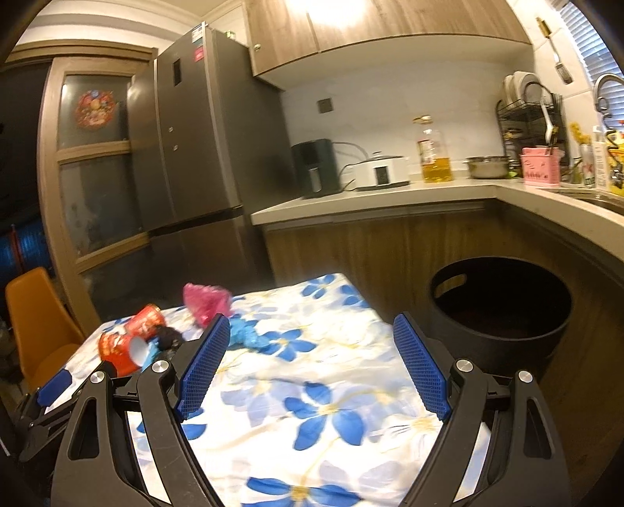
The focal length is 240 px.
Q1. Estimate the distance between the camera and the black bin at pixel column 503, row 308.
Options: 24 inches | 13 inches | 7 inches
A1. 13 inches

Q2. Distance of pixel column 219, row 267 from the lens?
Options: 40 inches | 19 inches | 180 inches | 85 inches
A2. 40 inches

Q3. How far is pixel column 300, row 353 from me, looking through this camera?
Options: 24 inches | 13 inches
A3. 13 inches

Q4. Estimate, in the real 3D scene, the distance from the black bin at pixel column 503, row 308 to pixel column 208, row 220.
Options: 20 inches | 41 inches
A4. 41 inches

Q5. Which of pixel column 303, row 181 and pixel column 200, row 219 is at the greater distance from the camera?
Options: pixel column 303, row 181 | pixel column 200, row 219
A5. pixel column 303, row 181

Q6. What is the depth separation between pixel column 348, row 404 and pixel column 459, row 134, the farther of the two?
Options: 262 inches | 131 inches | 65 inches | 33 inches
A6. 33 inches

